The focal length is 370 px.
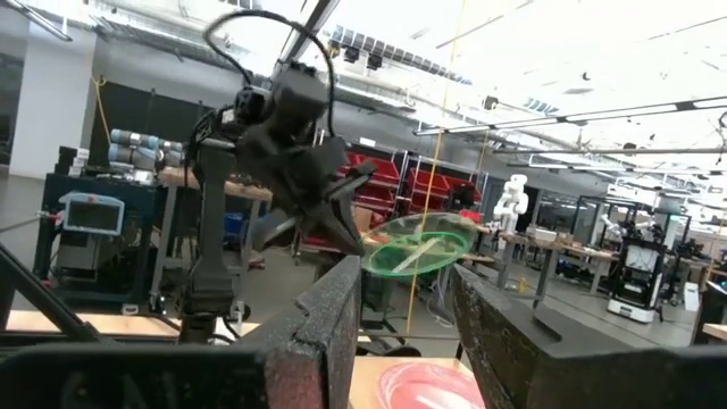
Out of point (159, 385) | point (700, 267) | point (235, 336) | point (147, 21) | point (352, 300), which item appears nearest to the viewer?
point (159, 385)

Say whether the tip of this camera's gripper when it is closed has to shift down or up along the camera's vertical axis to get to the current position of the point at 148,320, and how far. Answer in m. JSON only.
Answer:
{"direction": "down", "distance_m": 0.208}

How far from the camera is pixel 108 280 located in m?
2.413

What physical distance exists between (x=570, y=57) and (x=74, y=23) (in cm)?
557.3

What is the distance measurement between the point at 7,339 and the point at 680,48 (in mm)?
4668

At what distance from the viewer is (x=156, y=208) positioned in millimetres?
2299

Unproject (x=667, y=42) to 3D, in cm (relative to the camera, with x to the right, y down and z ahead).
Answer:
(273.6, -147.0, 326.0)

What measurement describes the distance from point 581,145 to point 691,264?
203.8cm

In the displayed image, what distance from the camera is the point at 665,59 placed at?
3.475 meters

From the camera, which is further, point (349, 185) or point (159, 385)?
point (349, 185)

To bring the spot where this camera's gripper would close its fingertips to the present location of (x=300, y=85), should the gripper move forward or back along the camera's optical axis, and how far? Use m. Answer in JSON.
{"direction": "forward", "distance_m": 0.307}

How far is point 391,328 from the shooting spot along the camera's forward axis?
2.973 meters

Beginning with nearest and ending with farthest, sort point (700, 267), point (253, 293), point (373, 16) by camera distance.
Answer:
1. point (253, 293)
2. point (373, 16)
3. point (700, 267)

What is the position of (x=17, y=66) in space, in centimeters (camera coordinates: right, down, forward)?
(-387.4, -154.5, 402.5)

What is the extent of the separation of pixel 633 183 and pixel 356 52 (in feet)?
13.946

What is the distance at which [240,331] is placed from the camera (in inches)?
27.81

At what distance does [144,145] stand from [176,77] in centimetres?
275.8

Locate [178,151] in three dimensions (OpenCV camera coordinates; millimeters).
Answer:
(-1465, -421, 2851)

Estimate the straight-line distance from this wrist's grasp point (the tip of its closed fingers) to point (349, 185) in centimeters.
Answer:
35.5

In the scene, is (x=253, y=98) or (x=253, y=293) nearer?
(x=253, y=98)

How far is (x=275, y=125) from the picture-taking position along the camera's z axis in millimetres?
434

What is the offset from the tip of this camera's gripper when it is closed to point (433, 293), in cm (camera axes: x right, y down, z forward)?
(69.9, 90.1, 367.1)

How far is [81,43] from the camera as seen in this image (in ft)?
13.865

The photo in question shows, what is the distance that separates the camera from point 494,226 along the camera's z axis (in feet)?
11.608

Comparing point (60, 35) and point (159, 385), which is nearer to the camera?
point (159, 385)

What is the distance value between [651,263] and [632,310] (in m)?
0.656

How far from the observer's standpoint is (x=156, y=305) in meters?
2.465
